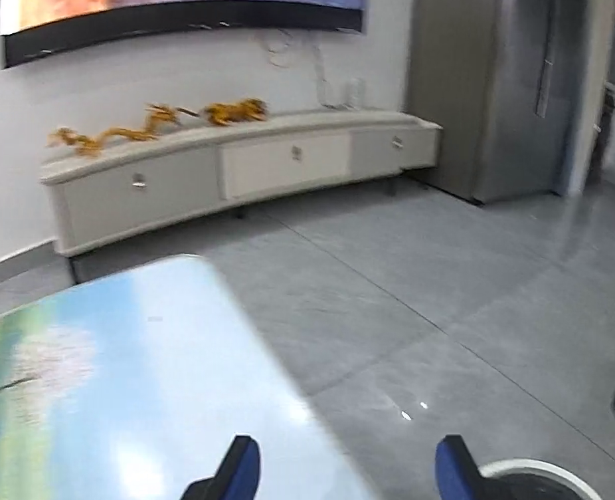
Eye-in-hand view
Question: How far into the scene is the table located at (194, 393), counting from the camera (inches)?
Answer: 10.9 inches

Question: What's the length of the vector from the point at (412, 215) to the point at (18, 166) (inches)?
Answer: 66.2 inches

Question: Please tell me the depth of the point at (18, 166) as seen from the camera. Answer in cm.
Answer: 125.8 centimetres

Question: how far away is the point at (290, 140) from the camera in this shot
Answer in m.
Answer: 1.606 metres

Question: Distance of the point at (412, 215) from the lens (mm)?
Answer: 1816 millimetres

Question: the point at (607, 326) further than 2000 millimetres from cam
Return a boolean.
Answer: false

